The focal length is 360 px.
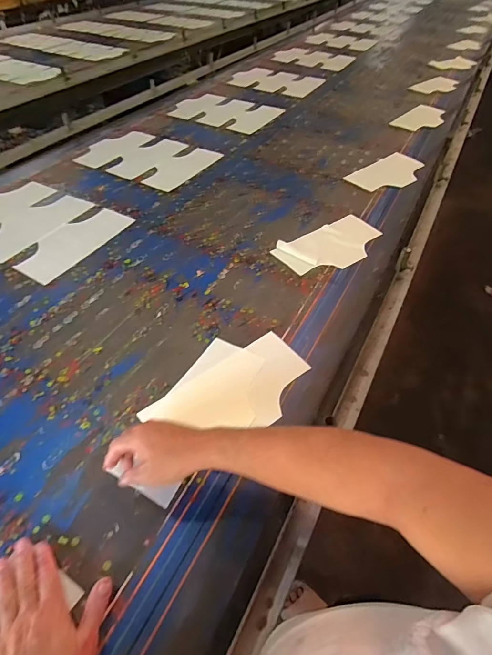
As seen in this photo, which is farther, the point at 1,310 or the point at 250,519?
the point at 1,310

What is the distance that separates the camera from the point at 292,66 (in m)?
1.94

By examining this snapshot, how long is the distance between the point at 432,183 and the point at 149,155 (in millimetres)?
939

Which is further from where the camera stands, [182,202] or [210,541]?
[182,202]

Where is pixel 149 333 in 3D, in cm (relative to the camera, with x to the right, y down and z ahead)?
(-19.3, 1.2, 73.2)

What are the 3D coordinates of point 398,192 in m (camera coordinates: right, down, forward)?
(0.474, -0.419, 1.131)

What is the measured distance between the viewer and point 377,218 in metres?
1.02

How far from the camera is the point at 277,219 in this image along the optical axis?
1.02 meters

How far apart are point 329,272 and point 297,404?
1.228 ft

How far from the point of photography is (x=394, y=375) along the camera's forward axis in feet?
5.98

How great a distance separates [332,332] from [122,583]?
1.776 feet

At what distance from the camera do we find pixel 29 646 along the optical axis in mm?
399

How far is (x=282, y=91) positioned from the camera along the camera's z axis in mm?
1733

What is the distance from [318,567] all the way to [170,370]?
2.976ft

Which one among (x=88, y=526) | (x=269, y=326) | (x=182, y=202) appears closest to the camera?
(x=88, y=526)

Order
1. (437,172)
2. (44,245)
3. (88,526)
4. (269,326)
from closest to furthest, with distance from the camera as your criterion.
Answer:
1. (88,526)
2. (269,326)
3. (44,245)
4. (437,172)

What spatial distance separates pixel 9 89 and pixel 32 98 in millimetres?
106

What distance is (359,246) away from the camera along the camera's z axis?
0.93 meters

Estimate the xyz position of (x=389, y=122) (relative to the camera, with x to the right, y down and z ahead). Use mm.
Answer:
(573, -821, 1458)

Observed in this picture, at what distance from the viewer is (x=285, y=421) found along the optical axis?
2.048 feet

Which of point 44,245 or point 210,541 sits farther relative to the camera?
point 44,245

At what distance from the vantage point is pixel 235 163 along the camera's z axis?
4.013 ft

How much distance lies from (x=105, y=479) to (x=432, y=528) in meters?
0.45
